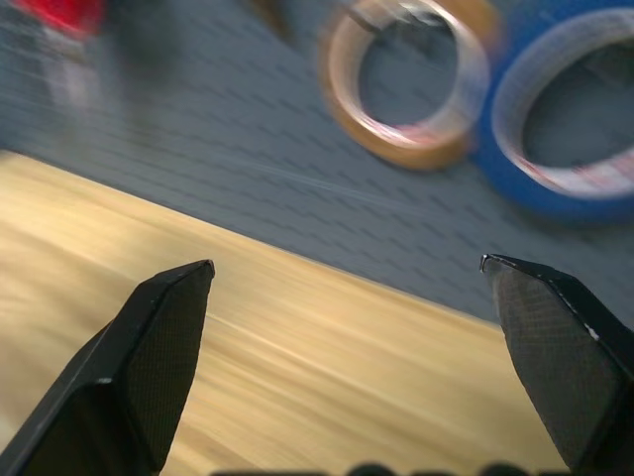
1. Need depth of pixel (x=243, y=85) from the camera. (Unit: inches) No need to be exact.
11 inches
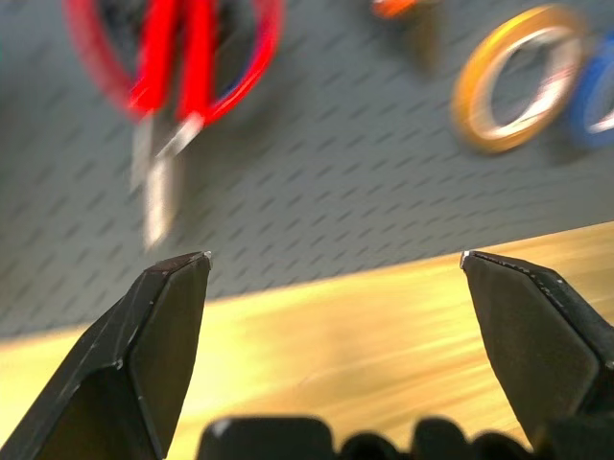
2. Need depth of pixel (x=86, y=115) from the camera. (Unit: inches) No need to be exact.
9 inches
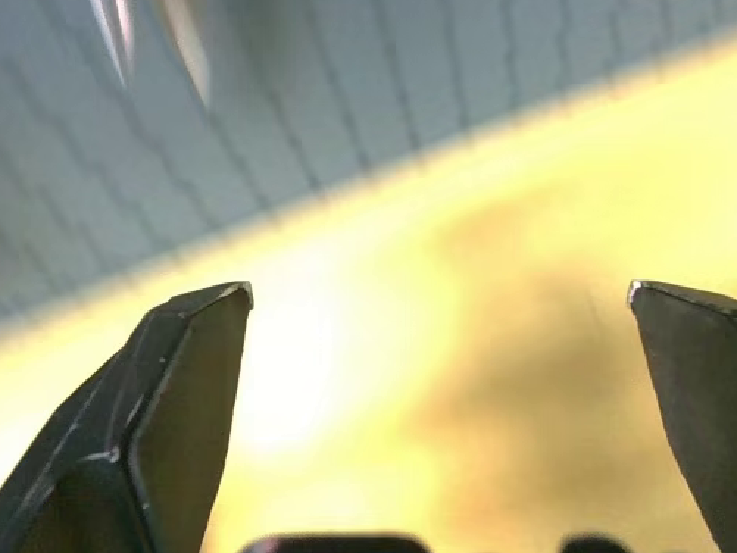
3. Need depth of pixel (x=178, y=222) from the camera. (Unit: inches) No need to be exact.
10 inches
